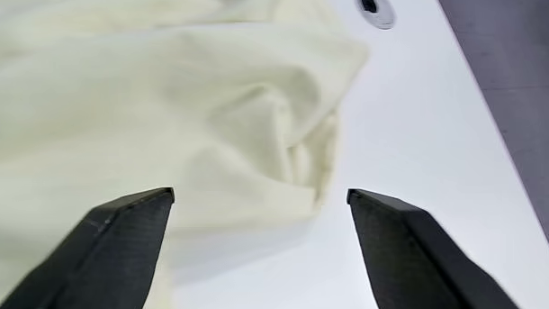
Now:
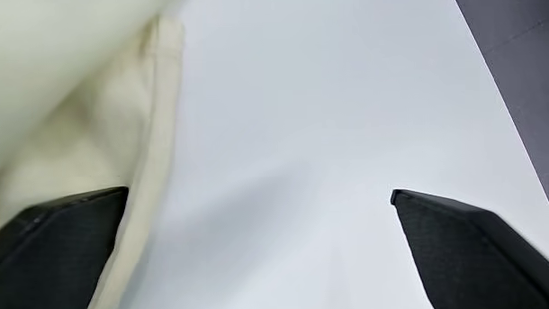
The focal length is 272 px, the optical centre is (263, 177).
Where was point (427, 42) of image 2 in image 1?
[465, 120]
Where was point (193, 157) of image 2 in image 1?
[337, 152]
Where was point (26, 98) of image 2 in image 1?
[294, 114]
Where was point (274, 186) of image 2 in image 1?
[371, 176]
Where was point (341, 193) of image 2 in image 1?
[406, 190]
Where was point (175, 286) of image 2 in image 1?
[327, 205]
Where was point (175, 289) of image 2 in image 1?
[327, 206]
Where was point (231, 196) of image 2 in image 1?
[351, 174]
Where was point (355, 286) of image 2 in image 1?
hidden
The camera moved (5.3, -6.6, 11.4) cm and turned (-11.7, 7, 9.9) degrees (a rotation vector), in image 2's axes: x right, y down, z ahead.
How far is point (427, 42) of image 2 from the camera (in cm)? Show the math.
Match in image 1: (465, 120)
Lens distortion: small
Corrected for the turn = (465, 120) rotated by (11.7, -7, -9.9) degrees = (413, 34)
Parallax in x = 413 - 427 = -14 px
Pixels from centre = 413 - 263 = 150 px
Depth = (focal length * move right - pixels from centre * move ahead) / parallax = (272 * 5.3 - 150 * 11.4) / (-14) = (1441.6 - 1710) / (-14) = -268.4 / (-14) = 19.2 cm
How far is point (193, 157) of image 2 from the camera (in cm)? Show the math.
Match in image 1: (337, 152)
Lens distortion: small
Corrected for the turn = (337, 152) rotated by (11.7, -7, -9.9) degrees = (295, 86)
Parallax in x = 295 - 193 = 102 px
Pixels from centre = 295 - 263 = 32 px
Depth = (focal length * move right - pixels from centre * move ahead) / parallax = (272 * 5.3 - 32 * 11.4) / 102 = (1441.6 - 364.8) / 102 = 1076.8 / 102 = 10.6 cm
